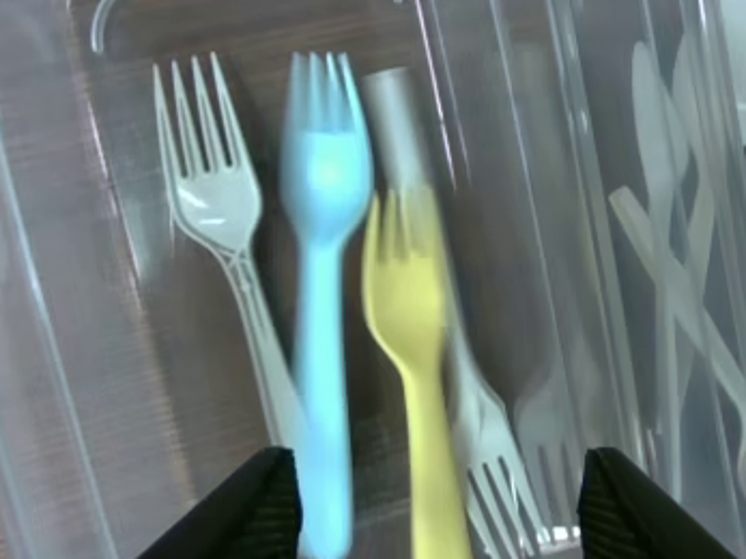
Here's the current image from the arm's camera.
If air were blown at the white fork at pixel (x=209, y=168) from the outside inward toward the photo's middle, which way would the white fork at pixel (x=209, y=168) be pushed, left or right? right
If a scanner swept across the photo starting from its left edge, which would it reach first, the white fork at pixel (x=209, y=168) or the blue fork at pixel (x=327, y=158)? the white fork
